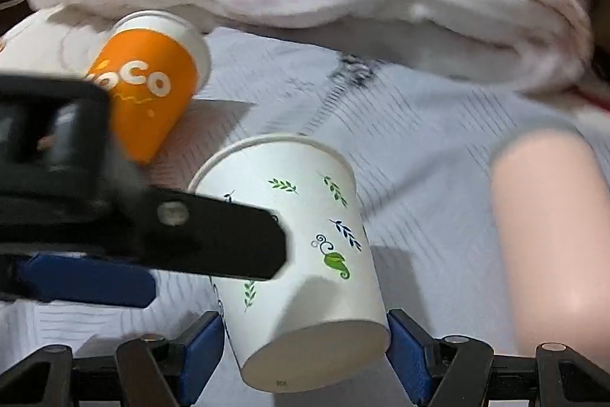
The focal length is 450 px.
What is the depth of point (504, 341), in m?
0.211
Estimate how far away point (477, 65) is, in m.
0.305
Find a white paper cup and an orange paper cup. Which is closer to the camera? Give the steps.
White paper cup: at (306, 329), depth ≈ 12.2 cm
Orange paper cup: at (154, 61), depth ≈ 29.6 cm
Depths: 12.2 < 29.6
Closer to the camera: white paper cup
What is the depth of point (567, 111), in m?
0.323
